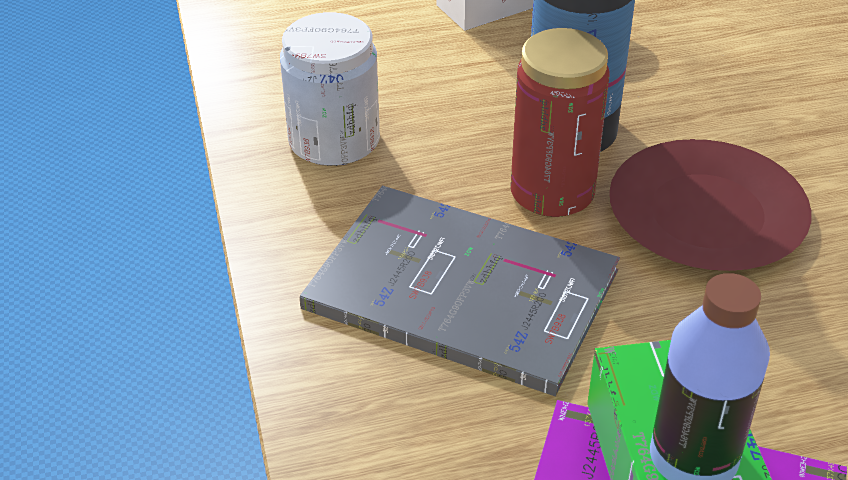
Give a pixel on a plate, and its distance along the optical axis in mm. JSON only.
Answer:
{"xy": [710, 204], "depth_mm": 1080}

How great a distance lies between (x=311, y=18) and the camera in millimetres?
1095

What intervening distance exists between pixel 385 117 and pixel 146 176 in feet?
4.122

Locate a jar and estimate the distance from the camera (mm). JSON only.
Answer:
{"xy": [330, 88], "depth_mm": 1060}

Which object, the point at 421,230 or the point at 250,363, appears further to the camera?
the point at 421,230

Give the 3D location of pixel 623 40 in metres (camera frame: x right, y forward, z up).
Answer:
(0.174, 1.067, 0.174)

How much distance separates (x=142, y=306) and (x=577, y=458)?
1373 mm

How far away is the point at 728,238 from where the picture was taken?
3.438 ft

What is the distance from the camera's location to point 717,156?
3.666ft

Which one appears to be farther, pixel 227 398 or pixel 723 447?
pixel 227 398

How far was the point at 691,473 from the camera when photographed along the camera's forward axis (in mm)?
741

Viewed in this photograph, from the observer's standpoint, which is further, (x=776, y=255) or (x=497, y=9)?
(x=497, y=9)

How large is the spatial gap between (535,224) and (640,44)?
305mm

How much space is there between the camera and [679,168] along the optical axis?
1111 mm

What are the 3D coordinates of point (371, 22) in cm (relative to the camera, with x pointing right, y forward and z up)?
(-5.6, 130.2, 23.2)

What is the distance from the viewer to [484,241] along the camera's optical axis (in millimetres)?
1031

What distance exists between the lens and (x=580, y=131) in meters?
1.006

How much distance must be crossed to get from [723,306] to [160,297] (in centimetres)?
156.3

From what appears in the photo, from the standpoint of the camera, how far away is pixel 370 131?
1116 millimetres
